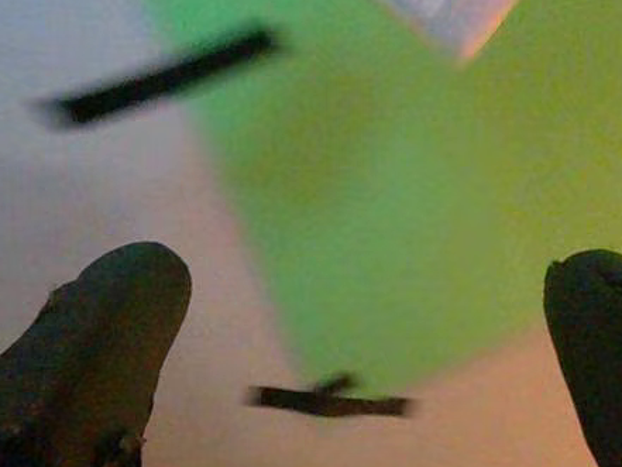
What's the distance from my viewpoint to the spot at pixel (411, 378), in meters? Digits only.
0.403
When you look at this picture and think about how far things are from the camera, which would you say is nearer, the spot at pixel (577, 292) or the spot at pixel (6, 74)?
spot at pixel (577, 292)
The spot at pixel (562, 288): less than 0.2 metres from camera?
yes
